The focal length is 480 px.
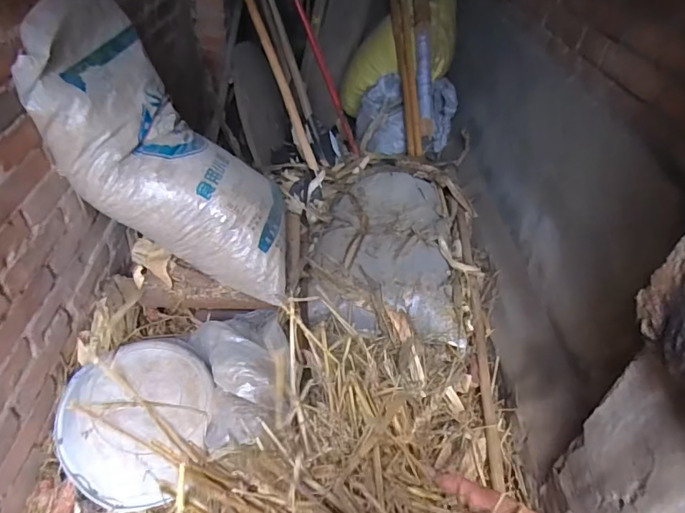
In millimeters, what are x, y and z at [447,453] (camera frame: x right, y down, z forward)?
(230, 433, 1019)

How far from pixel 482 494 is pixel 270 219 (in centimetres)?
82.7

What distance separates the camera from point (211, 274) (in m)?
1.097

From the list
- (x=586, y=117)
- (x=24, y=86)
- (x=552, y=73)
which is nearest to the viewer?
(x=24, y=86)

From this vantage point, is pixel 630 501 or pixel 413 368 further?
pixel 413 368

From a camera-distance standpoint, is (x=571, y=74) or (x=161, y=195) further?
(x=571, y=74)

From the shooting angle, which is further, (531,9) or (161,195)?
(531,9)

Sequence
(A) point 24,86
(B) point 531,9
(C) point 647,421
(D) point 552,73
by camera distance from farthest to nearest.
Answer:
(B) point 531,9
(D) point 552,73
(A) point 24,86
(C) point 647,421

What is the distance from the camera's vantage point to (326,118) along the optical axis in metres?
2.256

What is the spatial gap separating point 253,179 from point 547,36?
84.3 cm

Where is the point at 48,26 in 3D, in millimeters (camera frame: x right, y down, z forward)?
(-512, -399, 840)

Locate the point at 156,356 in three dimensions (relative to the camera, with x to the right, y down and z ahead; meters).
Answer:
(-0.368, 0.199, 0.921)

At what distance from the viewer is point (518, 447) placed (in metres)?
1.054

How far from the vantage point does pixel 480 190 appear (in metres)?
1.576

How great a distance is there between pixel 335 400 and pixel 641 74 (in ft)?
2.976

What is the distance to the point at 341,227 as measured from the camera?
1.420 m

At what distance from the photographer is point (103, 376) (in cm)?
87.0

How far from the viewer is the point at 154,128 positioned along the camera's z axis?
1.031 m

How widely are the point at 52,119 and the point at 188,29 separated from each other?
1.060 metres

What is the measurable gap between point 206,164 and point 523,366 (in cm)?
86.9

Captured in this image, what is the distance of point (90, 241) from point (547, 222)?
1.083 metres

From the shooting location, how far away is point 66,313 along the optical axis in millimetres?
960

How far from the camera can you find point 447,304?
3.959ft
